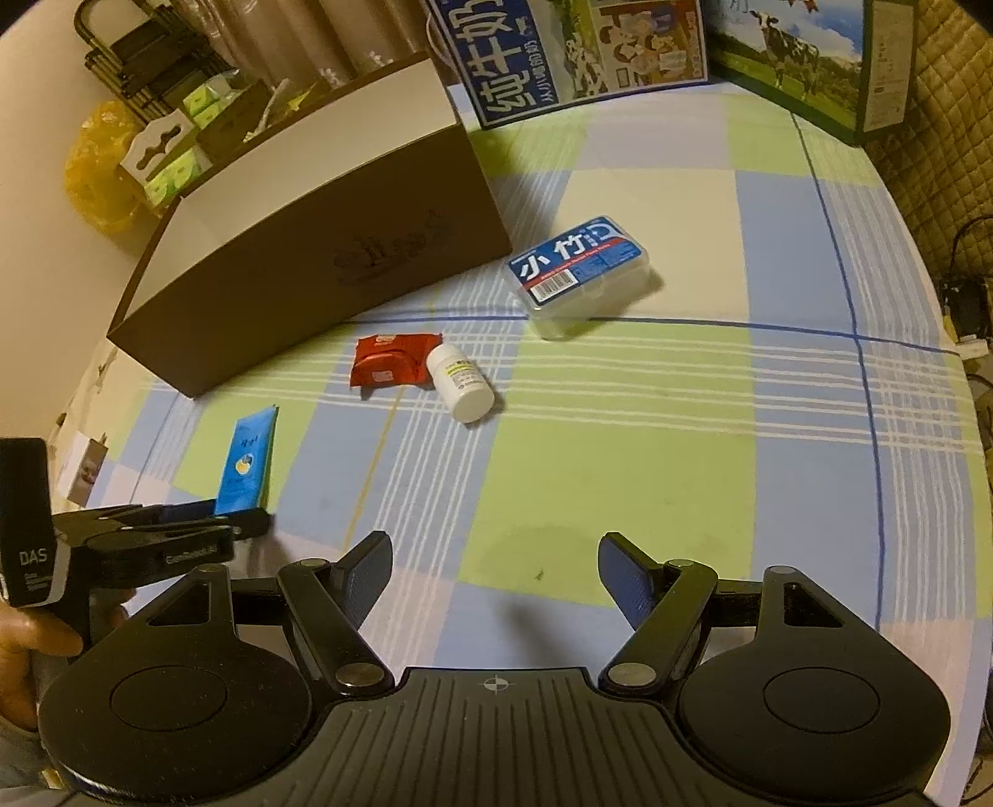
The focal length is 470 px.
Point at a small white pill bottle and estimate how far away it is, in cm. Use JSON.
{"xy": [460, 382], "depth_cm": 26.7}
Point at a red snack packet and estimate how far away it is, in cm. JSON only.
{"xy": [384, 360], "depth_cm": 30.4}
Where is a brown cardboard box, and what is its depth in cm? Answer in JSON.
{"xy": [363, 200], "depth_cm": 27.1}
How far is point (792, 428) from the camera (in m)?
0.219
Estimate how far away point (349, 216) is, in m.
0.279
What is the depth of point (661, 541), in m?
0.218
